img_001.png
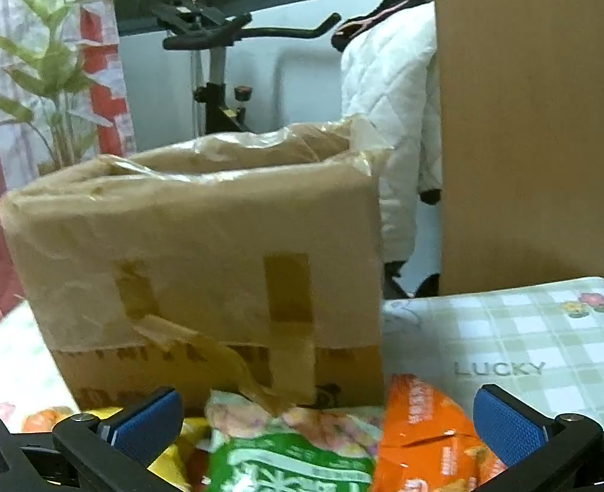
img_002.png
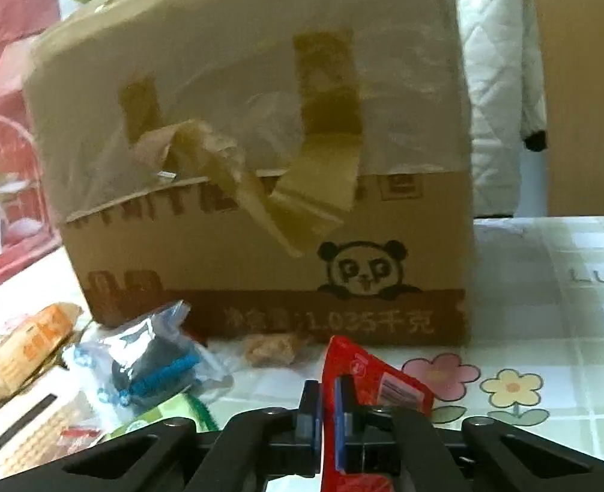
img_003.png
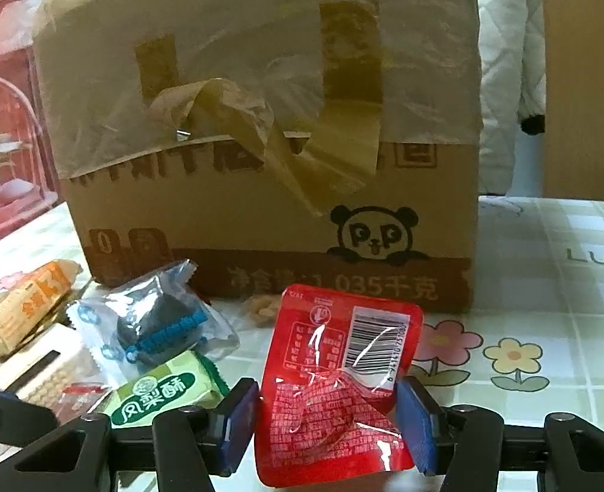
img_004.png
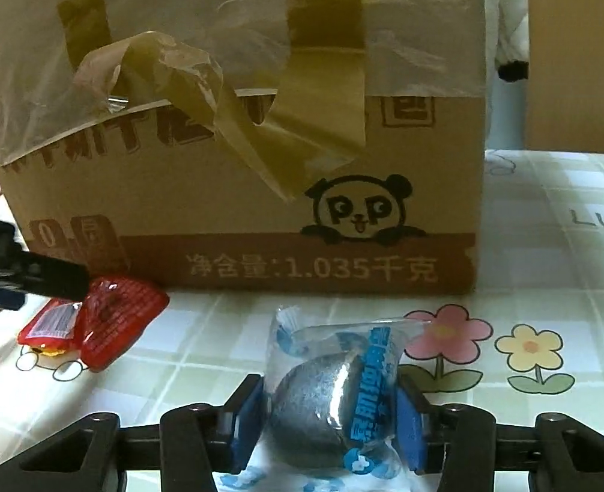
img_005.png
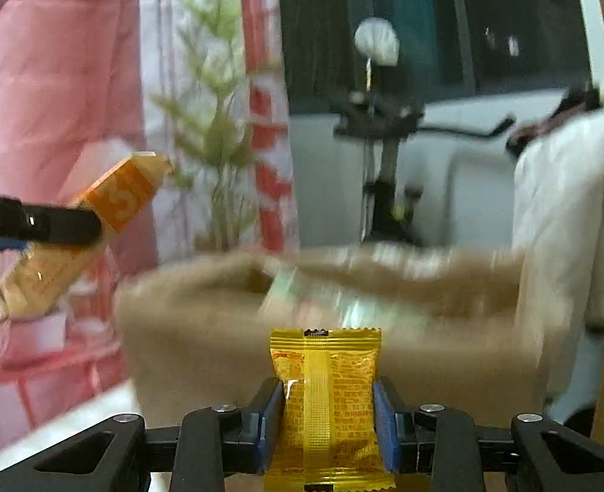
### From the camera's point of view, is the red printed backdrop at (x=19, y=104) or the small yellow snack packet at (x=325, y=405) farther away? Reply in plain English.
The red printed backdrop lies farther out.

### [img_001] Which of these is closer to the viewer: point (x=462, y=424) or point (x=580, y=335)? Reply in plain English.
Point (x=462, y=424) is closest.

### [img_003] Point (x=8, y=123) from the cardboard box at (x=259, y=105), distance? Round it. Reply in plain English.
I get 96 cm.

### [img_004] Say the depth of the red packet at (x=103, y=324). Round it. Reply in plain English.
Close to 22 cm.

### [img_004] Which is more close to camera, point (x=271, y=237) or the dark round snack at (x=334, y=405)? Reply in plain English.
It looks like the dark round snack at (x=334, y=405) is nearer.

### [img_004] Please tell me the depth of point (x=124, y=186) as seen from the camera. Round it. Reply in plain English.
I'd say 23 cm.

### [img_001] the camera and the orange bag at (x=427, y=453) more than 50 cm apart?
no

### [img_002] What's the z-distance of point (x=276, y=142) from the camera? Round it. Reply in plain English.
Approximately 22 cm.

